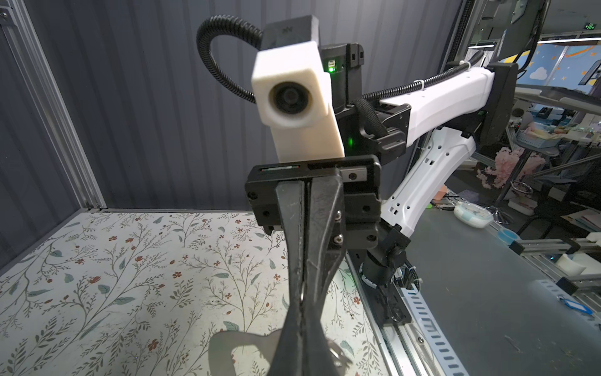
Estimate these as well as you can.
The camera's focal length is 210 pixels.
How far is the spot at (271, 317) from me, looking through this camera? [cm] 39.0
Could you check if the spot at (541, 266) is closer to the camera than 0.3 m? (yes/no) No
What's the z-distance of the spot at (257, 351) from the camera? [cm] 34.1
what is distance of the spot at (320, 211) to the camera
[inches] 5.0
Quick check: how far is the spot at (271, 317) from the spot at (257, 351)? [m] 0.056
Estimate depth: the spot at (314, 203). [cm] 13.1
